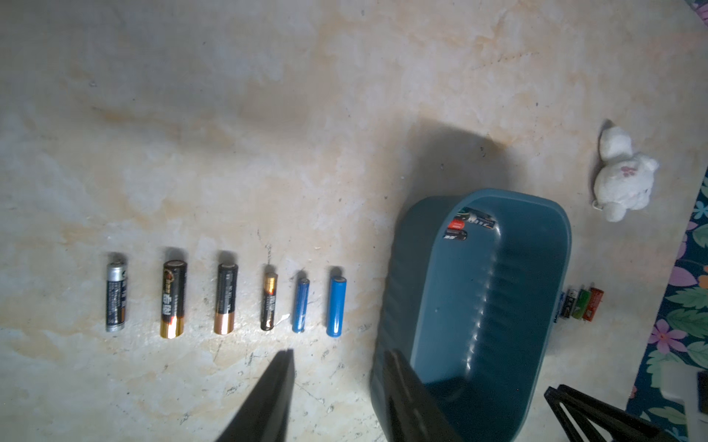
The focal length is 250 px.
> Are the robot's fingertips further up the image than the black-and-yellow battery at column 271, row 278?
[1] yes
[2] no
2
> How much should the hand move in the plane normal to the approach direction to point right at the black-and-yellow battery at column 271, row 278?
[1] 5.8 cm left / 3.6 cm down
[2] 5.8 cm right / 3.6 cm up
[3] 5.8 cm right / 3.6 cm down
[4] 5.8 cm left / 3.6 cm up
1
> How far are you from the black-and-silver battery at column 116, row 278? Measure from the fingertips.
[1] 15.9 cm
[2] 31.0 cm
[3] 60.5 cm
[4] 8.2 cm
1
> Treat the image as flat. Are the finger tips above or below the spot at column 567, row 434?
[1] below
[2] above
2
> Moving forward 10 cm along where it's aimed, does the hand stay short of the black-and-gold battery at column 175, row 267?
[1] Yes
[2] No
2
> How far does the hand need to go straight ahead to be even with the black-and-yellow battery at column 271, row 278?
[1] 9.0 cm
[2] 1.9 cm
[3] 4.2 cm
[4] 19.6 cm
1
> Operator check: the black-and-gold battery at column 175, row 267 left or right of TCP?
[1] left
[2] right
1
